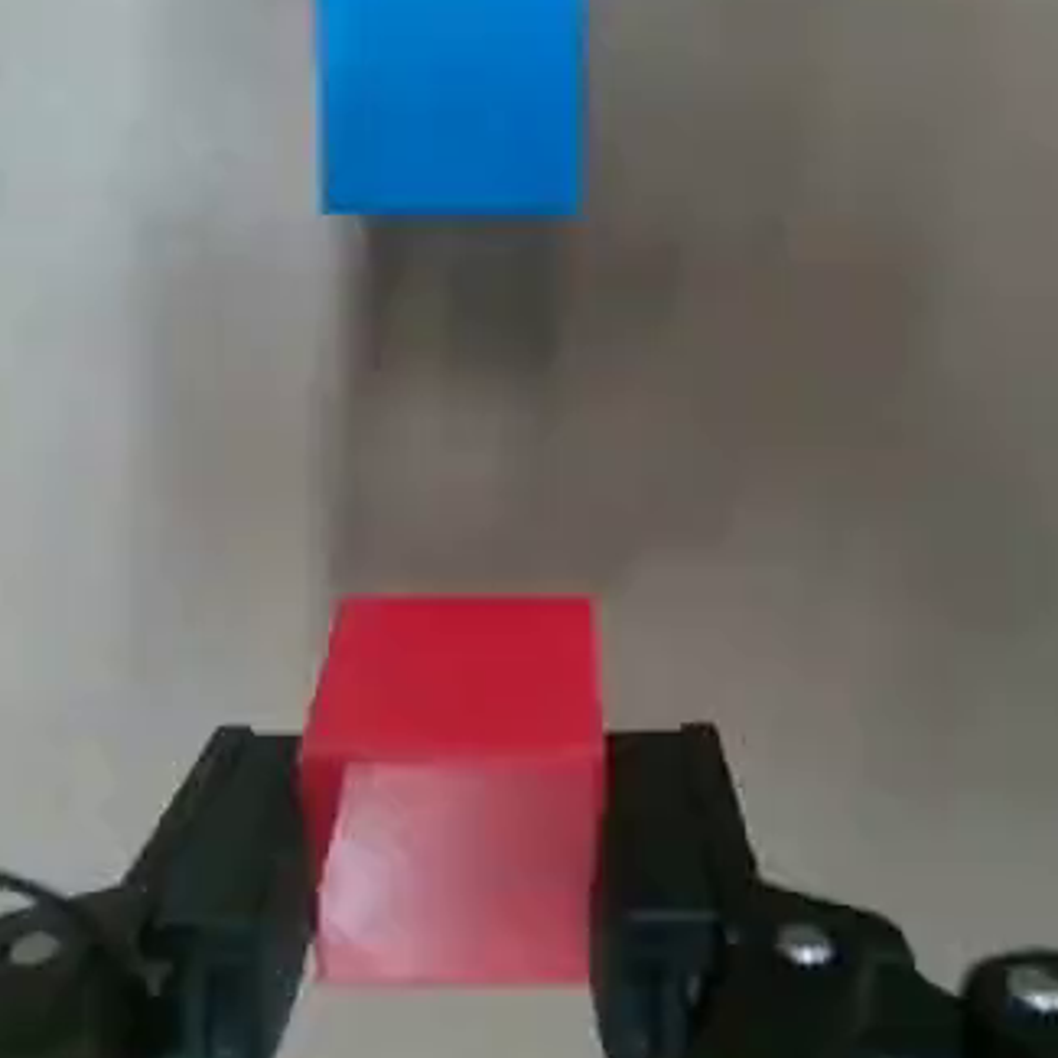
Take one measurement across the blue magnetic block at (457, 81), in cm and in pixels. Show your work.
True span ≈ 3.5 cm
Edges: (320, 81), (581, 81)
Apparent span = 581 − 320 = 261 px
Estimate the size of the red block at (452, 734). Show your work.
True span ≈ 4.3 cm
Edges: (452, 600), (452, 981)
Apparent span = 981 − 600 = 381 px
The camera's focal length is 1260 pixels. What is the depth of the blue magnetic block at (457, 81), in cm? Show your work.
Distance from the camera = focal length × true span ÷ apparent span = 1260 × 3.5 ÷ 261 = 16.9 cm
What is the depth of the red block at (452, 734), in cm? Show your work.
Distance from the camera = focal length × true span ÷ apparent span = 1260 × 4.3 ÷ 381 = 14.2 cm
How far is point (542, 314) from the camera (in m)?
0.212
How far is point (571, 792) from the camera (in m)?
0.128
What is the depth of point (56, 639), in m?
0.216
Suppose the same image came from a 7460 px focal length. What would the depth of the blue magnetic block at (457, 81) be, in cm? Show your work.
Distance from the camera = focal length × true span ÷ apparent span = 7460 × 3.5 ÷ 261 = 100.0 cm
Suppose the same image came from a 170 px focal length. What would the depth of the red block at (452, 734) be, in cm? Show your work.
Distance from the camera = focal length × true span ÷ apparent span = 170 × 4.3 ÷ 381 = 1.9 cm
